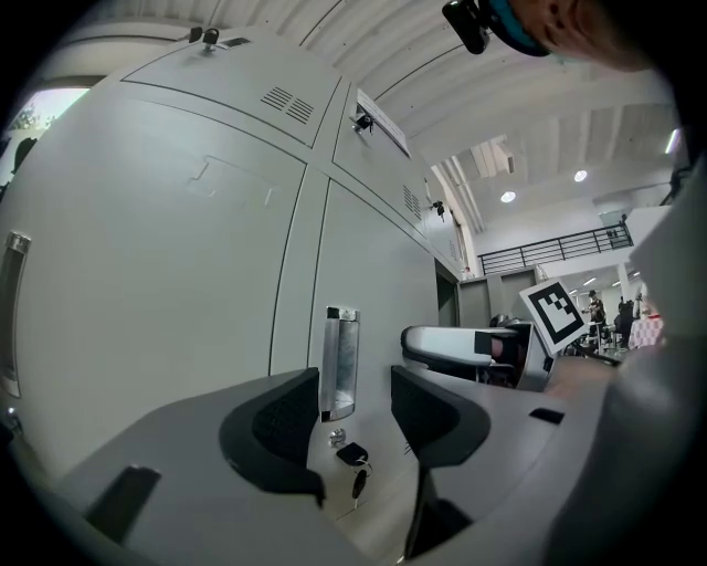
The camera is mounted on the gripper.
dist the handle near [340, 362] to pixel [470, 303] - 522 mm.
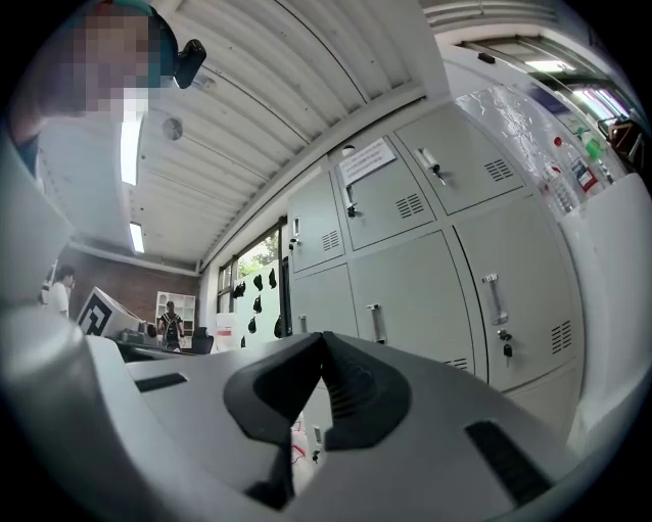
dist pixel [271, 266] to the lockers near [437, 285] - 2060 mm.
